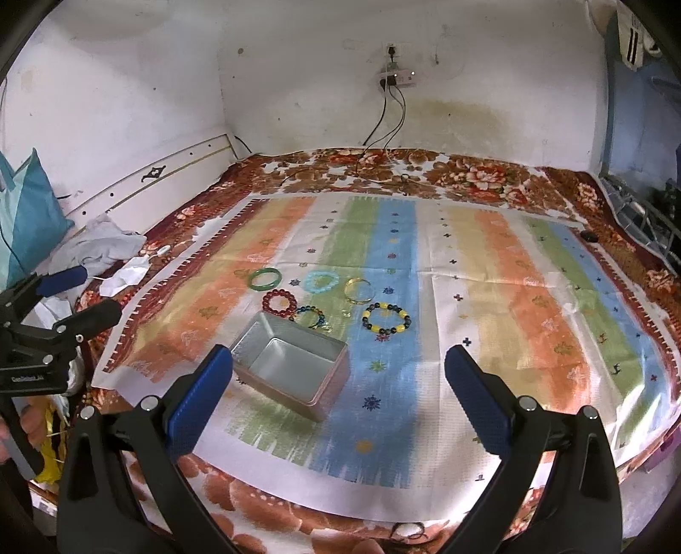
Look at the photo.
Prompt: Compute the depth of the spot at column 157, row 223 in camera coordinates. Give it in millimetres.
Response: 880 mm

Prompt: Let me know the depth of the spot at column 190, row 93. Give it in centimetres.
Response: 95.8 cm

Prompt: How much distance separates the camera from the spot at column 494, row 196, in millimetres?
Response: 875 mm

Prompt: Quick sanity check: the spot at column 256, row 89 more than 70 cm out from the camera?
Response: yes

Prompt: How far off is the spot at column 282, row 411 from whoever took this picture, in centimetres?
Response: 31.1 cm

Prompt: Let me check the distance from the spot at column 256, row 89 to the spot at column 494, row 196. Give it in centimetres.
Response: 132.6 cm

